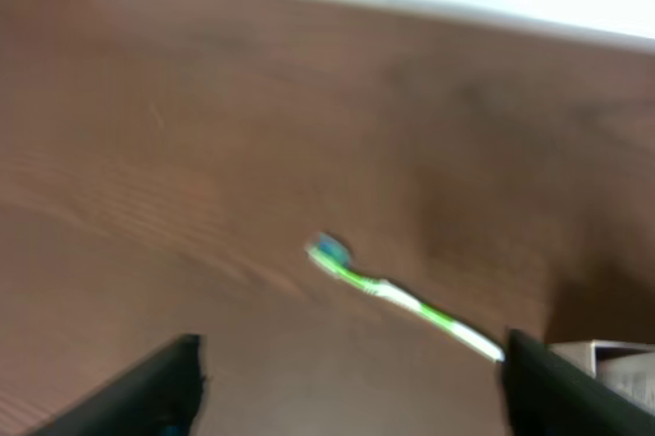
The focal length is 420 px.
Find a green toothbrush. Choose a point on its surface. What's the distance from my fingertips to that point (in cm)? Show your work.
Where the fingertips would meet: pixel (338, 353), depth ≈ 9.5 cm
Green toothbrush: pixel (330, 255), depth ≈ 38.4 cm
Ahead = object depth - fingertip depth = 38.4 - 9.5 = 28.9 cm
Right of the fingertips ≈ -1.0 cm
Down from the fingertips ≈ 1.1 cm
Straight-line distance = √(ahead² + right² + down²) = √(28.9² + (-1.0)² + 1.1²) = 28.9 cm
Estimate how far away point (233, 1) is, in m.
0.519
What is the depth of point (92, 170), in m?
0.454
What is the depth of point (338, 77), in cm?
46.0
